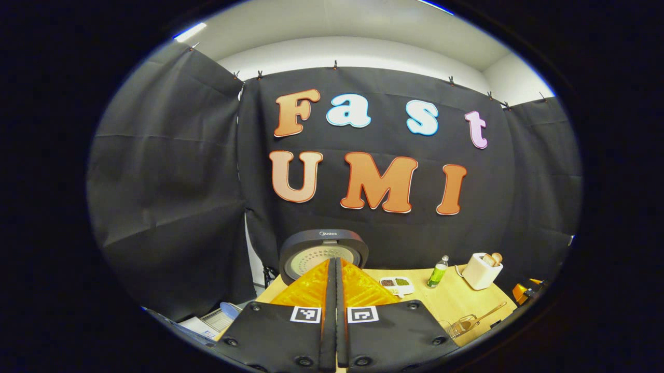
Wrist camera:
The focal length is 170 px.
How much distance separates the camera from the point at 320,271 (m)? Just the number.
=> 0.126
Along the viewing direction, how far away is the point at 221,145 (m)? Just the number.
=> 0.793
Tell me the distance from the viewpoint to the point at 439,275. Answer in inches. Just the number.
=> 20.9
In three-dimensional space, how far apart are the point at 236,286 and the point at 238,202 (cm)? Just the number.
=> 70.0
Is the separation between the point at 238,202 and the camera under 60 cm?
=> no
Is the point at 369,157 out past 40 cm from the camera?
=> yes
